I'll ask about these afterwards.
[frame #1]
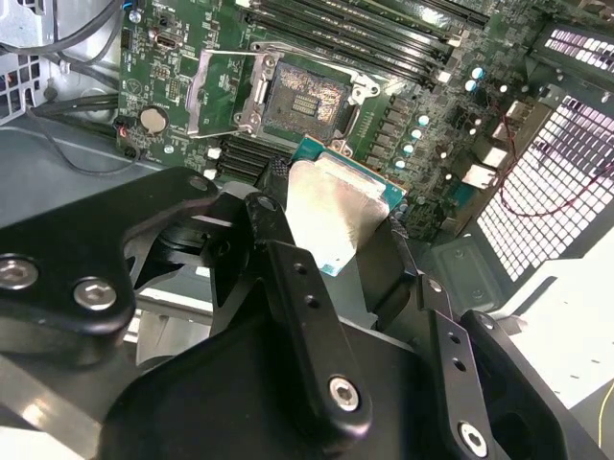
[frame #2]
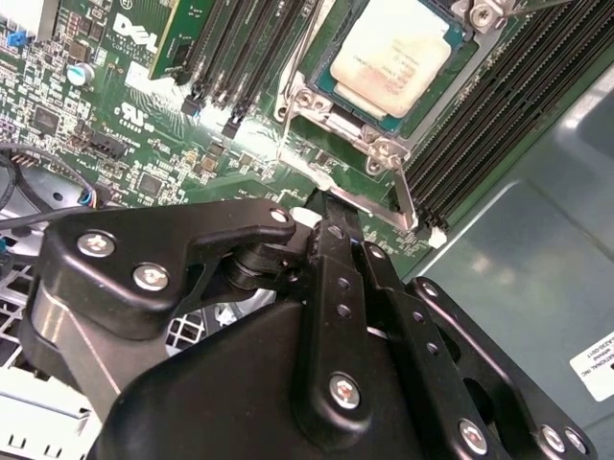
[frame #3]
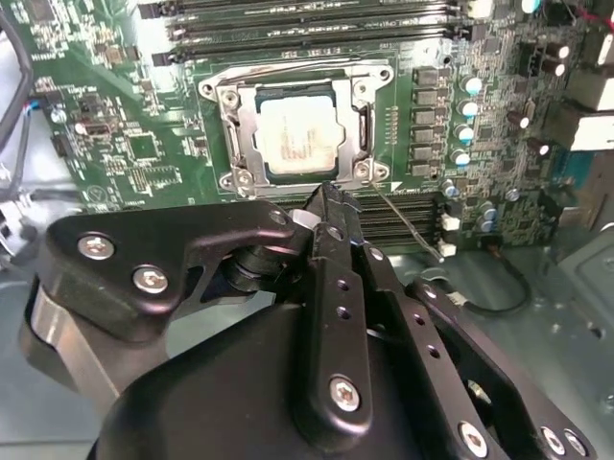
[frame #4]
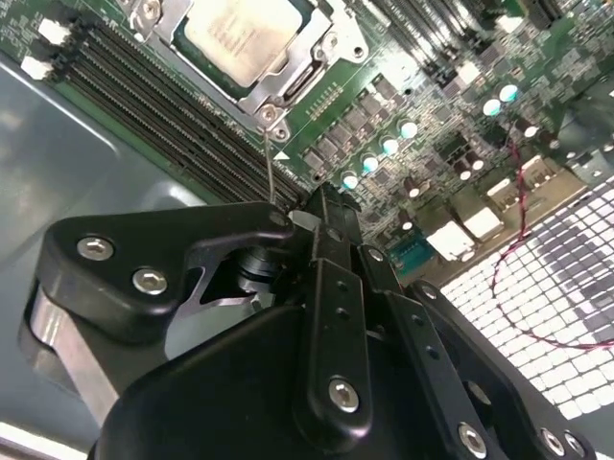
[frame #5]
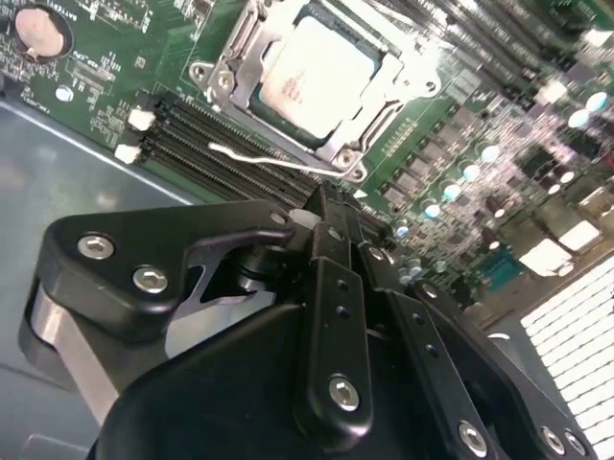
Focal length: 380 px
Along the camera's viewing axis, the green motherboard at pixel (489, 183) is 0.21 m out.
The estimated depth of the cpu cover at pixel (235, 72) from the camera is 0.17 m.
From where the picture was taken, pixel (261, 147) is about 0.20 m away.
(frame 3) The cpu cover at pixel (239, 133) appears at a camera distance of 0.21 m.
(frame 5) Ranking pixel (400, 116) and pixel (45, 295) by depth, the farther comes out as pixel (400, 116).
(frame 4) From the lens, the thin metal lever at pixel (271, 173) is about 0.21 m away.
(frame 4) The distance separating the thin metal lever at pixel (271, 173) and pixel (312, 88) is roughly 0.05 m.
